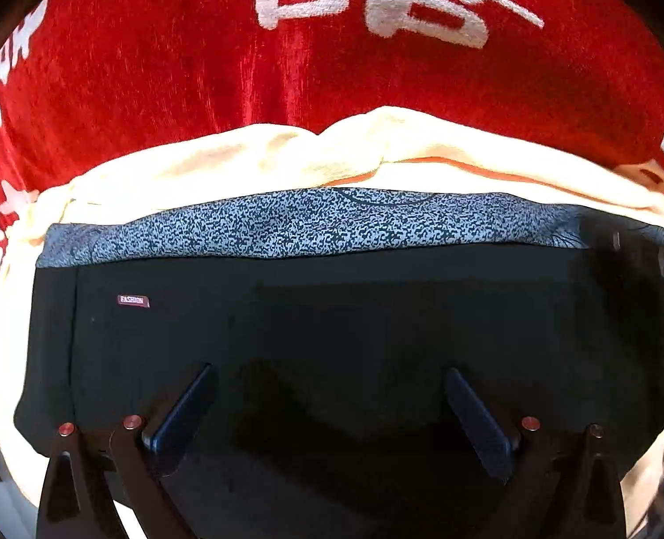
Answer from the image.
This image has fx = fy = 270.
depth to the small red label at pixel <133, 300> (inches): 5.8
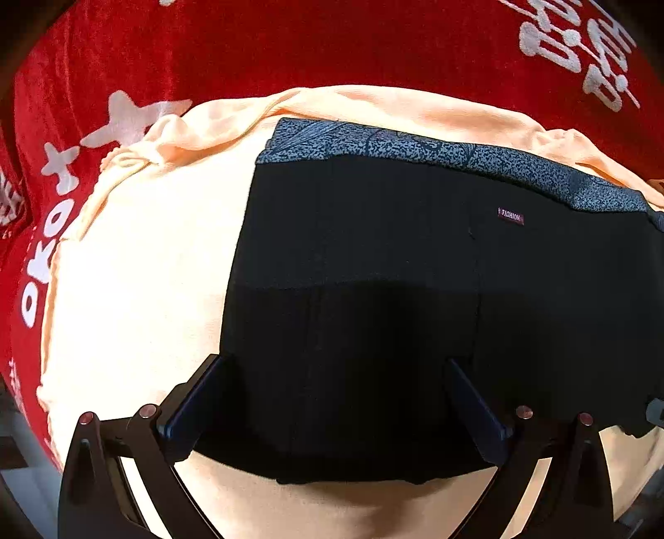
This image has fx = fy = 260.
depth to the peach cloth at pixel <137, 265> (inches): 5.2
